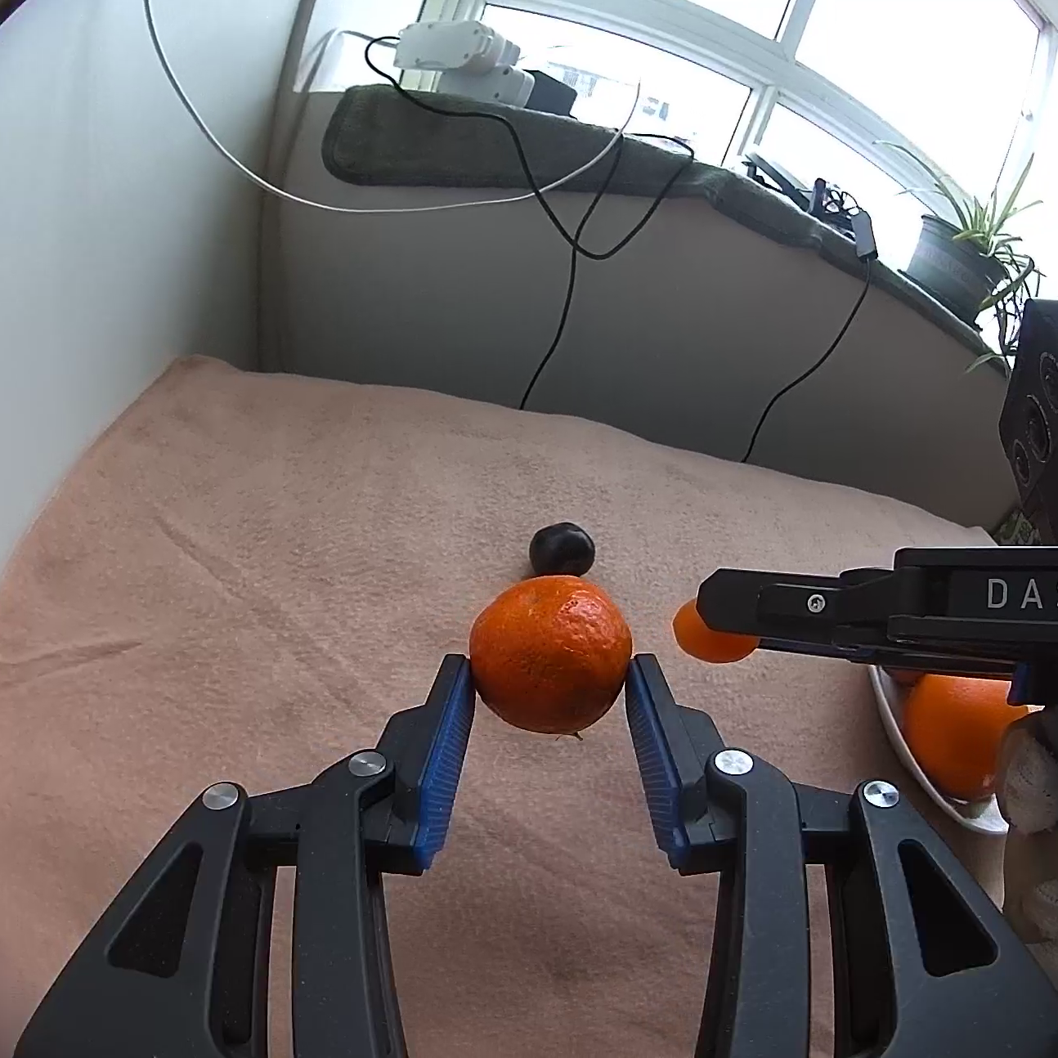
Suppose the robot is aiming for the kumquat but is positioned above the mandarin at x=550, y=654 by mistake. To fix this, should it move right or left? Right
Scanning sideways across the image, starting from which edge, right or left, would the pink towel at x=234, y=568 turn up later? Right
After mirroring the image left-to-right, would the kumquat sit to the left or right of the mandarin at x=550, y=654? Left
